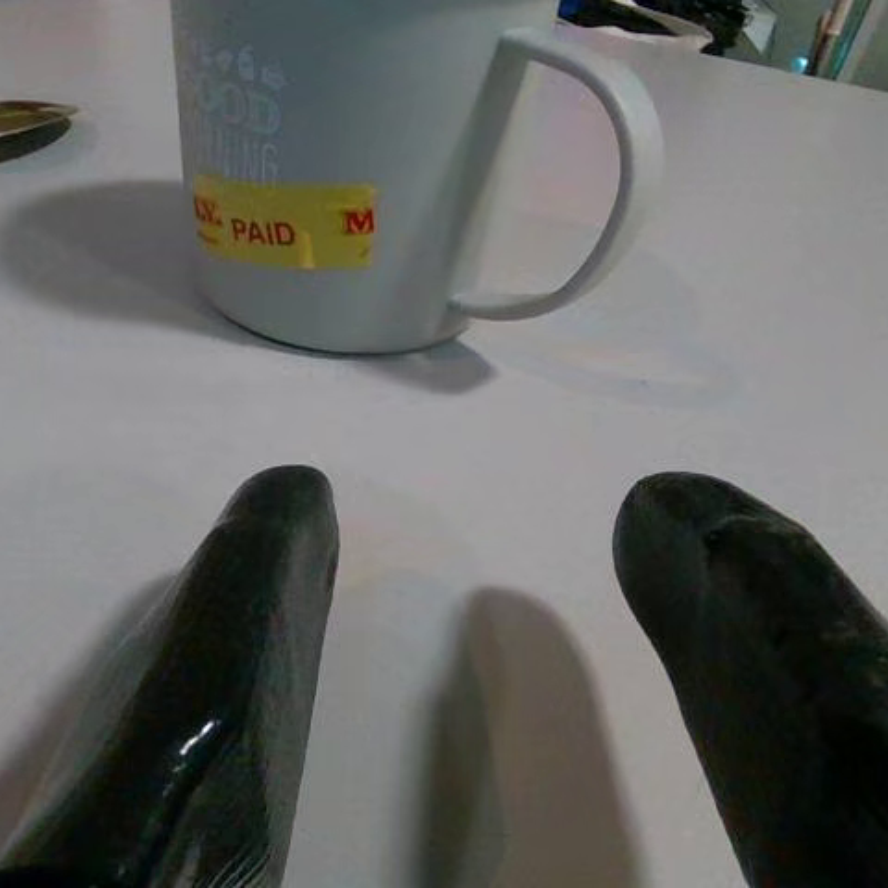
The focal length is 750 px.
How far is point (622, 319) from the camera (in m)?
0.201
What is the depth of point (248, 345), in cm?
16.4
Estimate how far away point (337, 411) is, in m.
0.151
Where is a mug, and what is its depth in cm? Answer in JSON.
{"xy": [345, 121], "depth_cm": 13.3}
